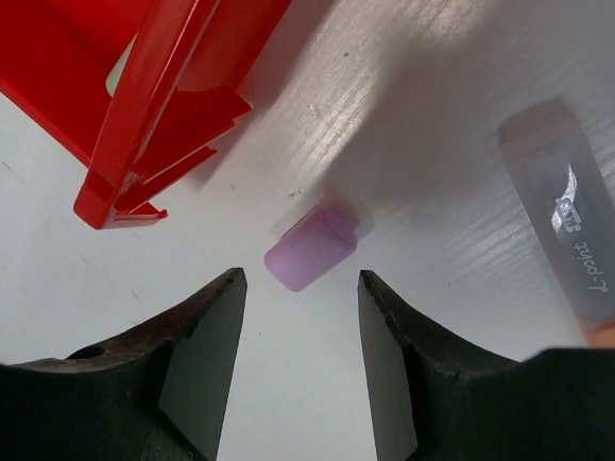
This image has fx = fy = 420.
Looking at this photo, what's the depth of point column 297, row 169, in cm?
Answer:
17 cm
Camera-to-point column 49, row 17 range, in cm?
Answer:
17 cm
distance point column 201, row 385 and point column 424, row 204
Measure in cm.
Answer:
10 cm
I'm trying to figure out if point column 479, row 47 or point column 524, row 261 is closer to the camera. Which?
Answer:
Point column 479, row 47
